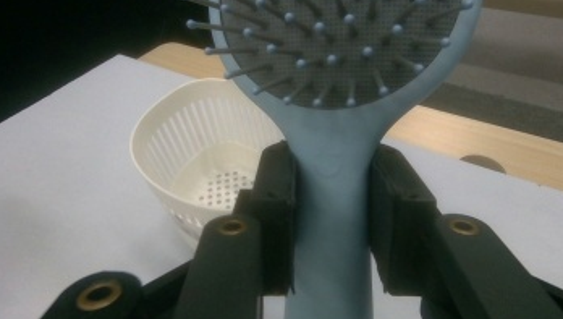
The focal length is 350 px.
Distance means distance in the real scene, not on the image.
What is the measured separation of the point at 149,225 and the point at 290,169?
11.14 inches

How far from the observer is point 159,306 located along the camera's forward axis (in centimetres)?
6.6

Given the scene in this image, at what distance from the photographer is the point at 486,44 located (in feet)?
6.077

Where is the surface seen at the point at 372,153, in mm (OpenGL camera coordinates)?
(24, 2, -91)

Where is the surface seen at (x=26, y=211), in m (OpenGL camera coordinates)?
(-0.254, -0.051, -0.363)

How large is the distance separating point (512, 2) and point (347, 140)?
1.697 meters

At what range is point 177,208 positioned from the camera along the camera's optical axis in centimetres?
22.9

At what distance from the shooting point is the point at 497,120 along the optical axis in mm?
1408

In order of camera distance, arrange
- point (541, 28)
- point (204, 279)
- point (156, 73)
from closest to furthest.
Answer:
point (204, 279) → point (156, 73) → point (541, 28)

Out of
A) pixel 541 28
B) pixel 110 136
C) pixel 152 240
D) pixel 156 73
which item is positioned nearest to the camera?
pixel 152 240

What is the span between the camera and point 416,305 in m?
0.259

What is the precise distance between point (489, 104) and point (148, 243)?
158.2cm

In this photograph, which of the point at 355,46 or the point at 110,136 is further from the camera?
the point at 110,136

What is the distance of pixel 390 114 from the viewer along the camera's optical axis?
8.6 centimetres

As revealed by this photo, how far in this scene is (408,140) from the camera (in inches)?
16.23

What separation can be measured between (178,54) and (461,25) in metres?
0.583

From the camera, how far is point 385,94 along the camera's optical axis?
0.270ft

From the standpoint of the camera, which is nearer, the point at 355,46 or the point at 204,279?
the point at 204,279

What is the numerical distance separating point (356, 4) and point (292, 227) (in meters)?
0.053

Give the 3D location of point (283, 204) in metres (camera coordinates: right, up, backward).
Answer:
(0.001, -0.009, -0.075)

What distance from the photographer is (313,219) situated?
92 millimetres

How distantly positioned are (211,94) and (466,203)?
25.3 centimetres

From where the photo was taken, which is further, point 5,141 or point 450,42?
point 5,141
